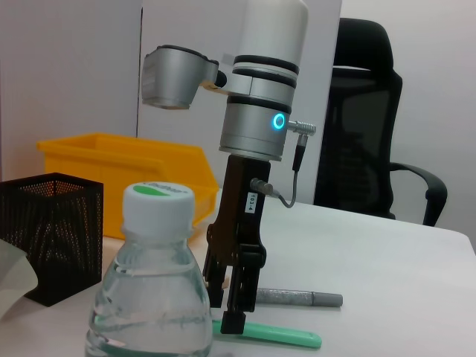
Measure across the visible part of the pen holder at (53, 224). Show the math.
Real span: about 14.2 cm
Edges: (51, 173), (51, 305)
Apparent span = 305 - 173 = 132 px
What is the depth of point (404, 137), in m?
2.42
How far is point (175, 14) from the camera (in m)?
0.91
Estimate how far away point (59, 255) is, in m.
0.43
